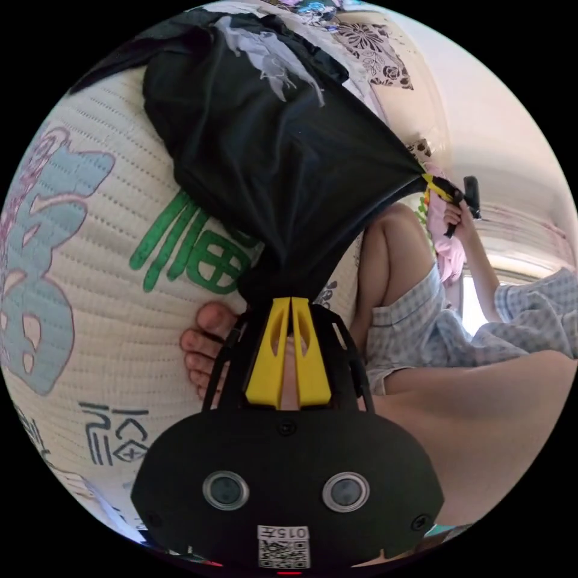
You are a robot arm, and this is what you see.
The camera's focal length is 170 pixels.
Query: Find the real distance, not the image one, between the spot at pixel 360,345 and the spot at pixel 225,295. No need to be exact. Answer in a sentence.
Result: A string stretched from the spot at pixel 360,345 to the spot at pixel 225,295 would measure 39 cm.
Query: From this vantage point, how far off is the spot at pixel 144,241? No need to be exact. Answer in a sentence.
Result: From the lens, the spot at pixel 144,241 is about 8 cm away.
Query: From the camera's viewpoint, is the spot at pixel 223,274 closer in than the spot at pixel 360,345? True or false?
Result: True.
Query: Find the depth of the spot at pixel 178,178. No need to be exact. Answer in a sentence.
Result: From the lens, the spot at pixel 178,178 is about 8 cm away.
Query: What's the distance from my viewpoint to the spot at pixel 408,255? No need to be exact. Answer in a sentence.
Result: The spot at pixel 408,255 is at a depth of 33 cm.
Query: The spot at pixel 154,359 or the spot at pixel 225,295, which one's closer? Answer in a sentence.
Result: Between the spot at pixel 225,295 and the spot at pixel 154,359, the lens is nearest to the spot at pixel 154,359.
